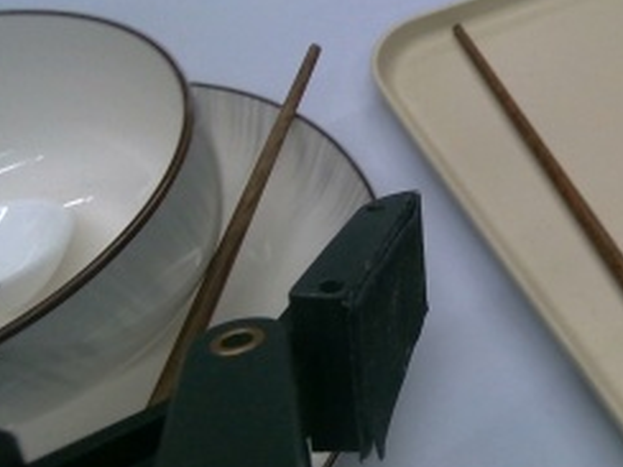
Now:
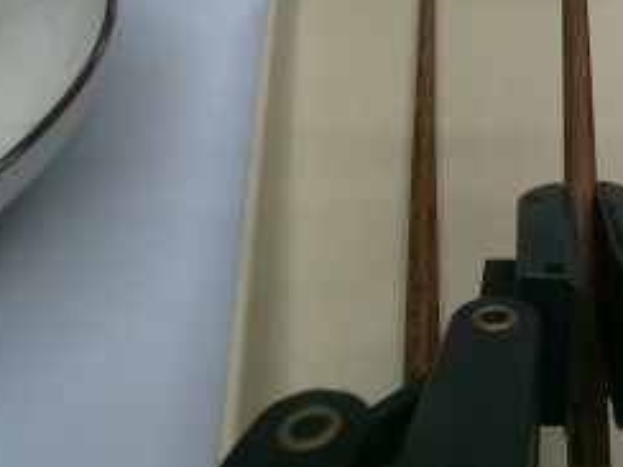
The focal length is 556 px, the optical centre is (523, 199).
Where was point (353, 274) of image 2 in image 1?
[561, 260]
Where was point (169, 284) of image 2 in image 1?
[463, 310]
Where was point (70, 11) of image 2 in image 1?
[290, 166]
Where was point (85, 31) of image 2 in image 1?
[319, 176]
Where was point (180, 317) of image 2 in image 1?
[483, 325]
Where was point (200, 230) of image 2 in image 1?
[454, 273]
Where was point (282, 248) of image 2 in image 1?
[514, 262]
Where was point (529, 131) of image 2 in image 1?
[601, 129]
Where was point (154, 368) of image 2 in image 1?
[492, 357]
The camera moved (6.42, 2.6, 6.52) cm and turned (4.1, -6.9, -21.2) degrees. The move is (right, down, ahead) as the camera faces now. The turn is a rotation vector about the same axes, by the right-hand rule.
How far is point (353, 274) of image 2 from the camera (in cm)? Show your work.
In image 1: (561, 260)
Lens distortion: small
With the camera's turn undone = (561, 260) rotated by (-4.1, 6.9, 21.2) degrees = (596, 323)
Parallax in x = 596 - 353 = 243 px
Pixels from centre = 596 - 523 = 73 px
Depth = (focal length * move right - pixels from centre * move ahead) / parallax = (556 * 6.42 - 73 * 6.52) / 243 = (3569.52 - 475.96) / 243 = 3093.56 / 243 = 12.7 cm
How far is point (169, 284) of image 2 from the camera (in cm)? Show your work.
In image 1: (463, 310)
Lens distortion: small
With the camera's turn undone = (463, 310) rotated by (-4.1, 6.9, 21.2) degrees = (485, 333)
Parallax in x = 485 - 169 = 316 px
Pixels from centre = 485 - 523 = -38 px
Depth = (focal length * move right - pixels from centre * move ahead) / parallax = (556 * 6.42 - (-38) * 6.52) / 316 = (3569.52 - (-247.76)) / 316 = 3817.28 / 316 = 12.1 cm
